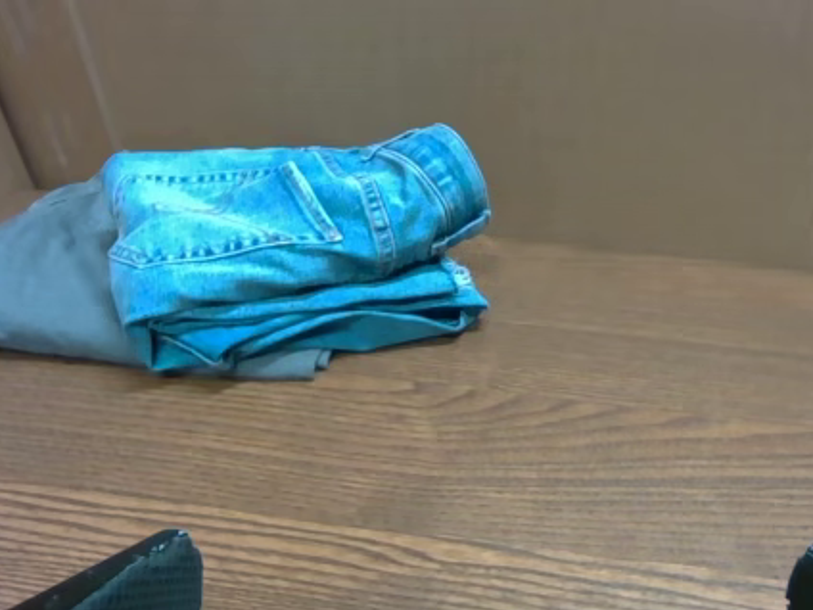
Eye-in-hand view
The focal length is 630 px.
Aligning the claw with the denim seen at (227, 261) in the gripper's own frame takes 165 mm left and 46 mm down.
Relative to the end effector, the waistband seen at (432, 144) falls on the left.
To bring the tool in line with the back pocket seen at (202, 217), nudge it left.
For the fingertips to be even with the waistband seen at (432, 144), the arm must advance 373 mm.
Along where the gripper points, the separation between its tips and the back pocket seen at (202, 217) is 317 mm.
